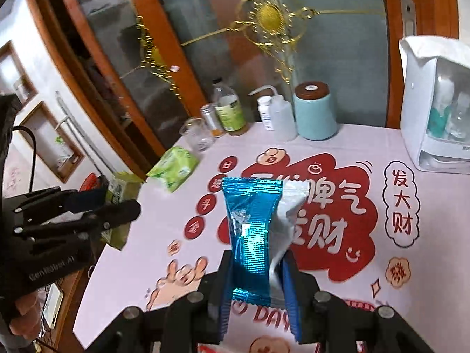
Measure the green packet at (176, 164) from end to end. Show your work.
Actual span ≈ 11.6 cm
Edges: (161, 182), (188, 151)
Apparent span = √((188 - 161)² + (182 - 151)²) = 41 px
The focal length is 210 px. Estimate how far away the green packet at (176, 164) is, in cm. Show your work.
Distance from the camera = focal length × actual span / apparent span = 210 × 11.6 / 41 = 59.4 cm
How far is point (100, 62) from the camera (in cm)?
62.4
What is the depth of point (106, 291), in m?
0.43
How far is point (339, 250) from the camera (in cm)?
35.5
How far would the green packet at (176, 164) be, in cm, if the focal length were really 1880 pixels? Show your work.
Distance from the camera = focal length × actual span / apparent span = 1880 × 11.6 / 41 = 531.9 cm
